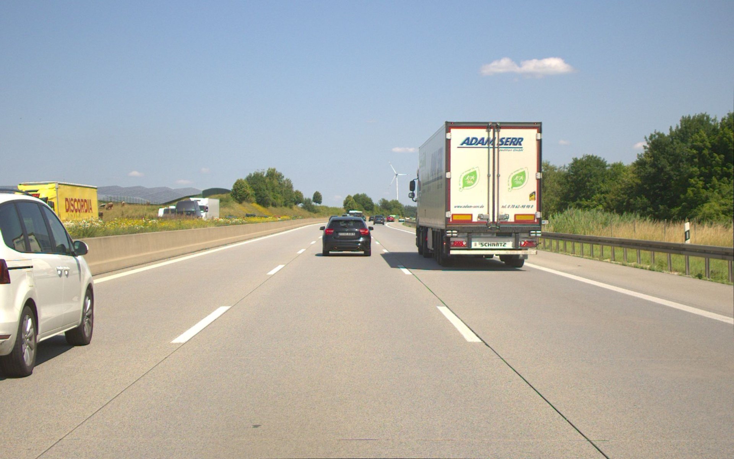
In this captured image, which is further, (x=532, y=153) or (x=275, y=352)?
(x=532, y=153)

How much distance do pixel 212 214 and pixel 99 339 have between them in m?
47.5

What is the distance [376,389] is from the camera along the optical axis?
441 inches

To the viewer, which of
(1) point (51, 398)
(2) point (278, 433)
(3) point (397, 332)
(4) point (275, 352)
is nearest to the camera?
(2) point (278, 433)

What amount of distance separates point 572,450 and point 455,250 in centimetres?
2828

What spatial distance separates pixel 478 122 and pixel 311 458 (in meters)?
26.8

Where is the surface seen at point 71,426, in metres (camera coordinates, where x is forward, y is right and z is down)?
(9.18, -2.05, 1.40)

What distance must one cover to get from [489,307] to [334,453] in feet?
42.6

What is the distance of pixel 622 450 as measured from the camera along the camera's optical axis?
8413 mm

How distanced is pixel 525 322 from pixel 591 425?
8803 millimetres

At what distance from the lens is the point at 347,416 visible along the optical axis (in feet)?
32.0

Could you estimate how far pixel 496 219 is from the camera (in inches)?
1353

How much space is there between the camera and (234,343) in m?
14.9

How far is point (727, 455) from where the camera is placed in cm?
827

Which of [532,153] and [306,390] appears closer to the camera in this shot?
[306,390]

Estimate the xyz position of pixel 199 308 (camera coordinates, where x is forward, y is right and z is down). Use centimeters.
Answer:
(2021, -255, 127)

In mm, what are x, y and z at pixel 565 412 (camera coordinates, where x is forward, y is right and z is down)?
(9950, 1531, 1419)

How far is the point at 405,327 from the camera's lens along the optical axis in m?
17.3

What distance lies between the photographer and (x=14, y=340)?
11.1 m

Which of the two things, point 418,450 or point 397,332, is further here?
point 397,332

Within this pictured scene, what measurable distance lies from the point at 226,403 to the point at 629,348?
6031 mm

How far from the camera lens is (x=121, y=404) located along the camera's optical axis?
10.2m

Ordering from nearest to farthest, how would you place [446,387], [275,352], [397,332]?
[446,387]
[275,352]
[397,332]
